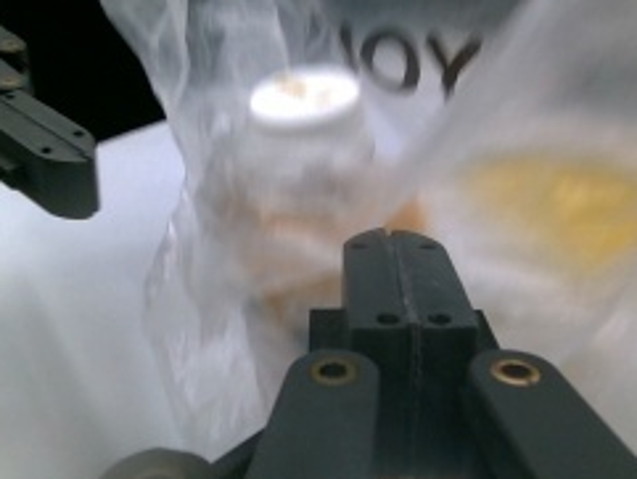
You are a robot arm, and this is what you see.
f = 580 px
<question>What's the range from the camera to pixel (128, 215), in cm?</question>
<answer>41.1 cm.</answer>
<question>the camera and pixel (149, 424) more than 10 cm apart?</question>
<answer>Yes.</answer>
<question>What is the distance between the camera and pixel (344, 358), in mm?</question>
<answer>73 mm.</answer>
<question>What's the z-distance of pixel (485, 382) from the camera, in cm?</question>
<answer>6.6 cm.</answer>
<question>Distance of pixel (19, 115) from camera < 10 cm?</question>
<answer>No.</answer>
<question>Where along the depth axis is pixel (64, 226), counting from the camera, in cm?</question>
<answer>41.4 cm.</answer>
